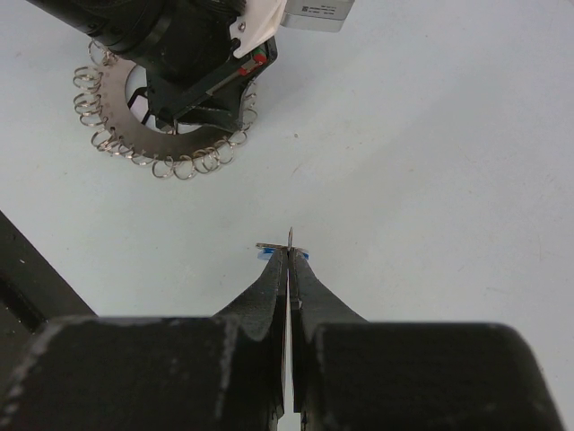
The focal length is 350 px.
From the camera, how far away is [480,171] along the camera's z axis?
404mm

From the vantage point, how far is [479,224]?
1.284 feet

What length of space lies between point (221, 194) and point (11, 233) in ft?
0.588

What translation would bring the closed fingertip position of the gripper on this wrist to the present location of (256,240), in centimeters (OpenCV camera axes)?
(-3.2, 0.4, 18.5)

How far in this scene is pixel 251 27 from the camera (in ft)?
0.666

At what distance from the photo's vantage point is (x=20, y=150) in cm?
30.2

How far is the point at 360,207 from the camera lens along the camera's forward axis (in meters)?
0.363

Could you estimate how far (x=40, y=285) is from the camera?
0.293 meters

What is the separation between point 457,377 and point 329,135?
1.165ft

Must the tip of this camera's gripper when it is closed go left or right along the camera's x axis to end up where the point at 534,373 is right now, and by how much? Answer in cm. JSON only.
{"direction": "right", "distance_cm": 2.4}

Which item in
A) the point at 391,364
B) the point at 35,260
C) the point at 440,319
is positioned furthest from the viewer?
the point at 440,319

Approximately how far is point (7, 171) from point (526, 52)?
0.597m

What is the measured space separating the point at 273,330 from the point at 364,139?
337mm

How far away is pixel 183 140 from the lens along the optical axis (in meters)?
0.332

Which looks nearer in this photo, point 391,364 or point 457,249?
point 391,364

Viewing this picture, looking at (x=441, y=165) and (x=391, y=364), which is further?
(x=441, y=165)

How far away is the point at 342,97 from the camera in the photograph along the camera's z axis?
15.03 inches

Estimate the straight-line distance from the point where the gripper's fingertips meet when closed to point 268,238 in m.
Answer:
0.189

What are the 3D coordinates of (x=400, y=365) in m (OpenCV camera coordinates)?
(0.010, 0.013, 0.032)

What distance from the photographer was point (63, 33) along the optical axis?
32.5cm

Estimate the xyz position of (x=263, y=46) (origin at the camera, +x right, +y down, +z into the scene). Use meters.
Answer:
(-0.017, -0.106, 0.215)

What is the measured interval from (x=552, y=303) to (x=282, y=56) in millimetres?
410

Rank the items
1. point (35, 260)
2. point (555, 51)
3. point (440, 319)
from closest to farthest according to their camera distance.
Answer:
point (35, 260)
point (440, 319)
point (555, 51)

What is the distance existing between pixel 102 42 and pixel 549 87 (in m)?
0.514

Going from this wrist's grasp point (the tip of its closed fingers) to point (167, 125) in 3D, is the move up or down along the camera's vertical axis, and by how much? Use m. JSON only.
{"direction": "up", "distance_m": 0.082}

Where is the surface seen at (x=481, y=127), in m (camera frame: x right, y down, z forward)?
(0.227, -0.109, 0.416)
